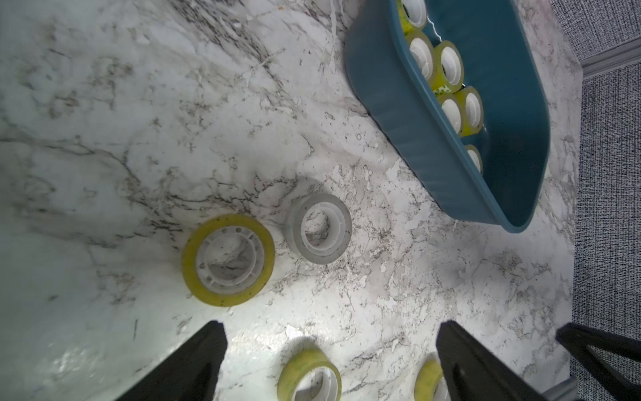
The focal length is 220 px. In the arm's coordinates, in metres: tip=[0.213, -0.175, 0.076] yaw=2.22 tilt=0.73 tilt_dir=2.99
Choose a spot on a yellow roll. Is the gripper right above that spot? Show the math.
Yellow roll: at (219, 290)
Spot straight below the gripper: (274, 285)
Offset right in the picture ≈ -0.036 m
Offset up in the picture ≈ 0.007 m (measured in the arm's xy plane; from this camera angle, the point appears below the landing spot)
Picture right, in the arm's axes = (cos(yaw), sin(yaw)) = (cos(2.22), sin(2.22)) = (-0.605, 0.797)
Picture up, in the arm's axes = (-sin(yaw), cos(yaw)) = (-0.797, -0.605)
Move = offset right × picture right + offset up × picture up = -0.036 × (-0.605, 0.797) + 0.007 × (-0.797, -0.605) = (0.016, -0.033) m
New position = tip + move = (0.213, -0.175) + (0.016, -0.033) = (0.229, -0.208) m
Length of the move = √(0.016² + (-0.033)²) = 0.037 m
Lined up (within 0.02 m)? 0.037 ≥ 0.02, so no
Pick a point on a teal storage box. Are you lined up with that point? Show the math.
Teal storage box: at (504, 89)
Spot straight below the gripper: (274, 285)
Offset right in the picture ≈ 0.244 m
Offset up in the picture ≈ 0.170 m
Picture right, in the arm's axes = (cos(yaw), sin(yaw)) = (cos(2.22), sin(2.22)) = (-0.605, 0.797)
Picture up, in the arm's axes = (-sin(yaw), cos(yaw)) = (-0.797, -0.605)
Move = offset right × picture right + offset up × picture up = 0.244 × (-0.605, 0.797) + 0.170 × (-0.797, -0.605) = (-0.283, 0.092) m
New position = tip + move = (0.213, -0.175) + (-0.283, 0.092) = (-0.070, -0.083) m
Length of the move = √((-0.283)² + 0.092²) = 0.298 m
Lined up (within 0.02 m)? 0.298 ≥ 0.02, so no
